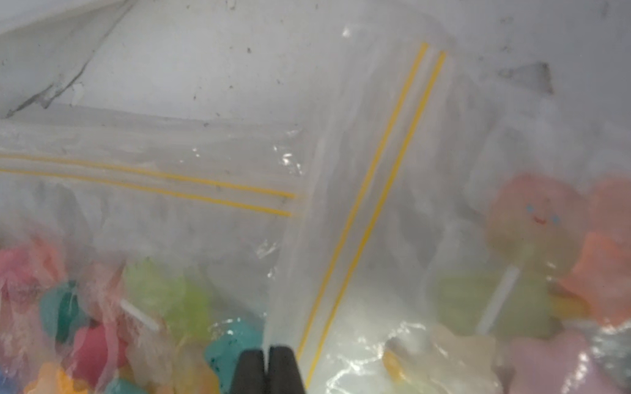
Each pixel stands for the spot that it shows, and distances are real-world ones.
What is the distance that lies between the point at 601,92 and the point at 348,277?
7.8cm

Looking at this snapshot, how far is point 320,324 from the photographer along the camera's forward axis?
133 mm

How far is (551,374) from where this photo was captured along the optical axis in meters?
0.12

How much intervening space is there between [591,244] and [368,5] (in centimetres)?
8.0

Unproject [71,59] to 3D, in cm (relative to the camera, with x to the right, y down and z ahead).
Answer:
(-9.8, -5.1, 14.9)

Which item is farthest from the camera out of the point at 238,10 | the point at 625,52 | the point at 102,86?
the point at 102,86

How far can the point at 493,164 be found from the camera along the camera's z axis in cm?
11.6

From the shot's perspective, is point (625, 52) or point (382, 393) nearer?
point (625, 52)

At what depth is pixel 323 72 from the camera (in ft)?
0.41

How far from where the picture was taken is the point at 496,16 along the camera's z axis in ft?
0.36

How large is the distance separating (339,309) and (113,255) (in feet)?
0.29

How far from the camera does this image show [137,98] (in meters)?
0.14

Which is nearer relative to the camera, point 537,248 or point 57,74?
point 537,248

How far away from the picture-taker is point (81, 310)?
161 mm

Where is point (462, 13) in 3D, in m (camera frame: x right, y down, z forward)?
(0.039, -0.046, 0.111)

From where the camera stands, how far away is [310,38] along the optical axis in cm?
12.3

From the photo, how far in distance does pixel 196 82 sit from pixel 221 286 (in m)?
0.07

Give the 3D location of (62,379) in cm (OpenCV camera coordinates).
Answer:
(-10.3, 6.8, 16.5)

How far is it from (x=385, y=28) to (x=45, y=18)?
0.13m

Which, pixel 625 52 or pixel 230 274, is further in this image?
pixel 230 274

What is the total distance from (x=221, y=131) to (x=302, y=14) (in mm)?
45

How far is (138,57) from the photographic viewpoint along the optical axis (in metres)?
0.14

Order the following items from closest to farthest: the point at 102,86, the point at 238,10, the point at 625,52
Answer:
the point at 625,52 < the point at 238,10 < the point at 102,86
